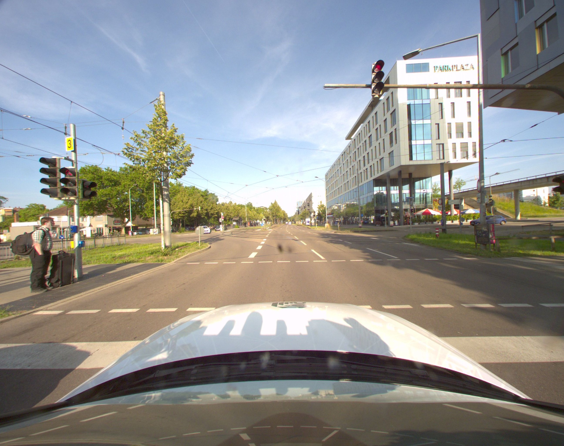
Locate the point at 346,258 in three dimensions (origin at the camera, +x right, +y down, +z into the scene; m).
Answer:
(2.41, 1.44, 8.47)

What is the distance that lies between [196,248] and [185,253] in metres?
2.07

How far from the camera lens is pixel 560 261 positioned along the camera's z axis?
22.2ft

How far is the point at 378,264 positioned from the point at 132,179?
59.3 meters

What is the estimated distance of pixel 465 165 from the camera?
38803 millimetres

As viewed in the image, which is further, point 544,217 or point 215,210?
point 215,210

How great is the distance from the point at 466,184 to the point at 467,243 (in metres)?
64.2

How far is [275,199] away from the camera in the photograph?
75553 millimetres

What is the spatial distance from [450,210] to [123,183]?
2734 inches

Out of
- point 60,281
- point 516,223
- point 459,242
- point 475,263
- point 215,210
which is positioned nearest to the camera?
point 60,281

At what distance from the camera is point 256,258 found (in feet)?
29.0

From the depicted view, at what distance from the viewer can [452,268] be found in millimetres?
6458

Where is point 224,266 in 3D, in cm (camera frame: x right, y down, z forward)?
(-219, 155, 744)

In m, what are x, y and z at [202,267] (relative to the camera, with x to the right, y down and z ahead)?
(-2.90, 1.56, 7.32)

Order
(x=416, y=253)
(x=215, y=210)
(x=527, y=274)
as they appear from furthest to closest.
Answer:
(x=215, y=210), (x=416, y=253), (x=527, y=274)

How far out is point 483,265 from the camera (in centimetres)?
685

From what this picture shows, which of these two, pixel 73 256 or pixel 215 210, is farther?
pixel 215 210

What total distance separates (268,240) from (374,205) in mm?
38228

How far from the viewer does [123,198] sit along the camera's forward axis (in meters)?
44.0

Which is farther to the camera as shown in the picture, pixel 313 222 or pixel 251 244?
pixel 313 222

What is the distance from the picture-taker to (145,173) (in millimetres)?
9643

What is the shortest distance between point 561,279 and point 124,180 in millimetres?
58793

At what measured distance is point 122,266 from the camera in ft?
24.9
